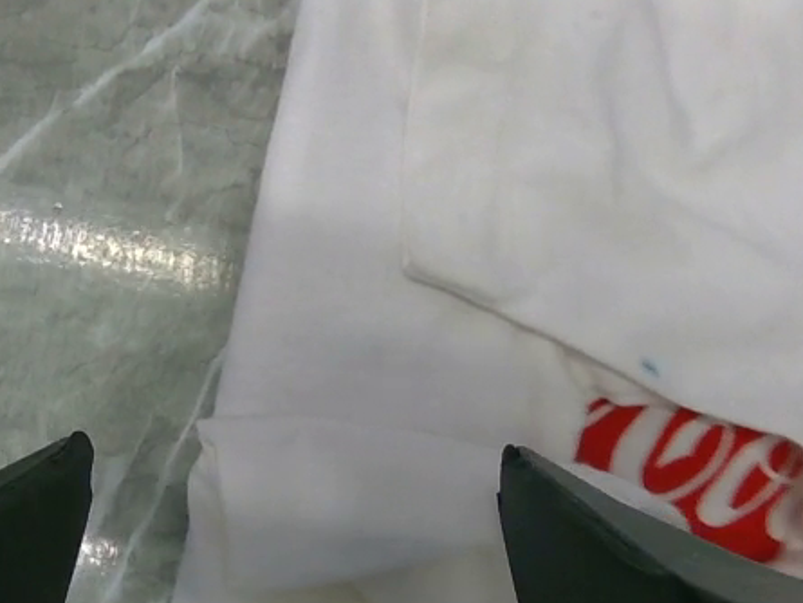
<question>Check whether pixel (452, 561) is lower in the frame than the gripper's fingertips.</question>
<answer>Yes.</answer>
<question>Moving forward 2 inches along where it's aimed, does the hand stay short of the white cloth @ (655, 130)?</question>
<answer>yes</answer>
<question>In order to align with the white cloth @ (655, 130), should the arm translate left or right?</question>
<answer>Right for the white cloth @ (655, 130).</answer>
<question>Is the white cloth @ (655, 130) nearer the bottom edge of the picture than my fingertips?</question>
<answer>No.</answer>
